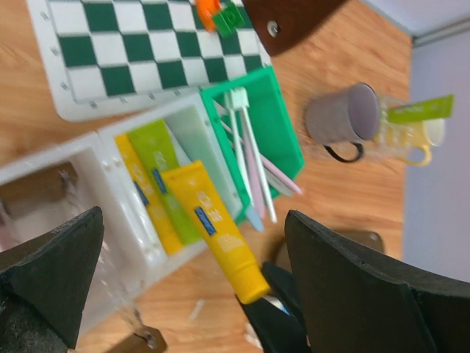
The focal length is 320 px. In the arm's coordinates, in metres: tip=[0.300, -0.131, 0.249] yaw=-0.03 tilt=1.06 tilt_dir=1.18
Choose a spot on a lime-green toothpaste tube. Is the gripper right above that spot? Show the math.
Lime-green toothpaste tube: at (148, 137)
Going straight down, the gripper lands at: (78, 205)
Gap right in the image: about 0.072 m
Gap up in the image: about 0.080 m
Image right, in the arm's axes = (cos(yaw), sin(yaw)) = (cos(-0.03), sin(-0.03)) = (1.000, -0.030)
Image up, in the arm's axes = (-sin(yaw), cos(yaw)) = (0.030, 1.000)
Move = gap right * image right + gap up * image up = 0.072 * (1.000, -0.030) + 0.080 * (0.030, 1.000) = (0.074, 0.078) m
Goal = tip + move = (0.300, -0.131) + (0.074, 0.078) = (0.374, -0.053) m
Length of the move = sqrt(0.074^2 + 0.078^2) = 0.108 m
Lined up (within 0.02 m)? 0.108 >= 0.02, so no
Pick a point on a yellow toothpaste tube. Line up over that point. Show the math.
Yellow toothpaste tube: at (187, 180)
Going straight down, the gripper lands at: (78, 205)
Gap right in the image: about 0.082 m
Gap up in the image: about 0.027 m
Image right, in the arm's axes = (cos(yaw), sin(yaw)) = (cos(-0.03), sin(-0.03)) = (1.000, -0.030)
Image up, in the arm's axes = (-sin(yaw), cos(yaw)) = (0.030, 1.000)
Move = gap right * image right + gap up * image up = 0.082 * (1.000, -0.030) + 0.027 * (0.030, 1.000) = (0.083, 0.025) m
Goal = tip + move = (0.300, -0.131) + (0.083, 0.025) = (0.383, -0.106) m
Length of the move = sqrt(0.083^2 + 0.025^2) = 0.087 m
Already lined up (within 0.02 m)? 0.087 >= 0.02, so no
